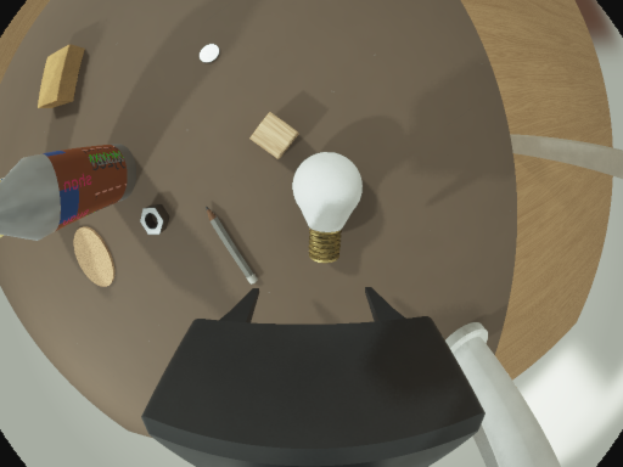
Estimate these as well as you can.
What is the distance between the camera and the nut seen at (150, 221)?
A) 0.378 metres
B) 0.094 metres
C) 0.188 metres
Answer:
C
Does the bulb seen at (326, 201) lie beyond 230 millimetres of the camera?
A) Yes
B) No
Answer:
B
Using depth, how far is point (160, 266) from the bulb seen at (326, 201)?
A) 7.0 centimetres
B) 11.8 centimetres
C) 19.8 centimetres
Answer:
C
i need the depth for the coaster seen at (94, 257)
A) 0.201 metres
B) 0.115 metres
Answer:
A
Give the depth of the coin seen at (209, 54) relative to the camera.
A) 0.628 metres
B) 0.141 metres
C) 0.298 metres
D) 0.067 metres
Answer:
B
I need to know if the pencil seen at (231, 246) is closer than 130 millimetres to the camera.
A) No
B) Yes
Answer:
A
